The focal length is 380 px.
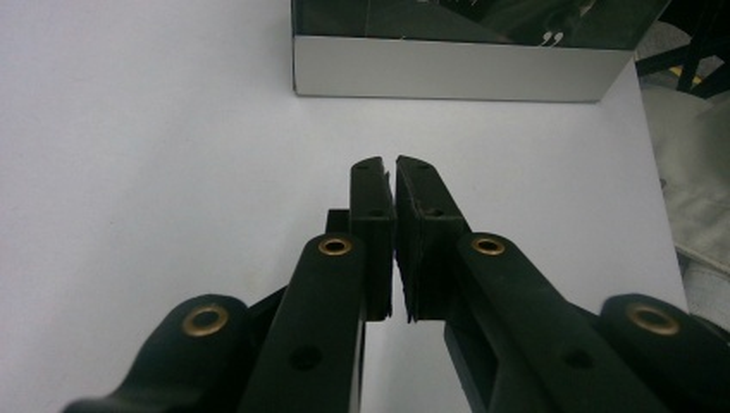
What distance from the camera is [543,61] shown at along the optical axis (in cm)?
17.2

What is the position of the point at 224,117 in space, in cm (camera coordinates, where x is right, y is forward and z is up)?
(-6.2, 16.4, 3.9)

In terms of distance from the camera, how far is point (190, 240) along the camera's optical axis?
0.14 metres

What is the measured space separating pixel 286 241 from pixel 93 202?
0.07 meters

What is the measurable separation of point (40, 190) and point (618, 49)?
0.25 meters

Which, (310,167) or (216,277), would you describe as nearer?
(216,277)

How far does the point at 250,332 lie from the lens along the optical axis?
60 millimetres

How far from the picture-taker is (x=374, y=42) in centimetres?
15.5

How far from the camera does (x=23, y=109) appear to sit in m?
0.15

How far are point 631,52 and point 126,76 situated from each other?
9.15 inches

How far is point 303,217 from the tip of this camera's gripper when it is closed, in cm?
4.9

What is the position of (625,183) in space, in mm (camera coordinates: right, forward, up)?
(123, 175, 11)

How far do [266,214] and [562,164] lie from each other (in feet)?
0.45

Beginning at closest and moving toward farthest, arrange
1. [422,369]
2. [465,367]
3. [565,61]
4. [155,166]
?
1. [465,367]
2. [422,369]
3. [155,166]
4. [565,61]

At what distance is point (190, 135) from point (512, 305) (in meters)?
0.15

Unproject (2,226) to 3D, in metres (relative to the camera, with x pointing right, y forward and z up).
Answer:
(-0.126, 0.129, -0.007)

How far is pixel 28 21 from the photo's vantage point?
176 millimetres

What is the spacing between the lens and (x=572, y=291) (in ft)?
0.48

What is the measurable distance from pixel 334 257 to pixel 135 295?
3.61 inches

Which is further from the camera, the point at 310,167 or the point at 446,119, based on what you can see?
the point at 446,119

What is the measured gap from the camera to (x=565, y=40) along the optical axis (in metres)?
0.16

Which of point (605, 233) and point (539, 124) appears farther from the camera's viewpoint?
point (539, 124)

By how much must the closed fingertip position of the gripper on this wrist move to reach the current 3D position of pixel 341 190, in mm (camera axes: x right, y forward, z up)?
(-14, 47, 2)

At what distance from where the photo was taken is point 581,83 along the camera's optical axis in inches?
7.31

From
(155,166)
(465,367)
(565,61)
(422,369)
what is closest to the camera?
(465,367)

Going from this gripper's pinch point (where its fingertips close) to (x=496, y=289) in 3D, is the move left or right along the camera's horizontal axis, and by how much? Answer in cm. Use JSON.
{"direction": "right", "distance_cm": 1.7}

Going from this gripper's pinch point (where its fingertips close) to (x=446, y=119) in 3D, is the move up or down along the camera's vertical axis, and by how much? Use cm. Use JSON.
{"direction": "up", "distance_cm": 3.7}
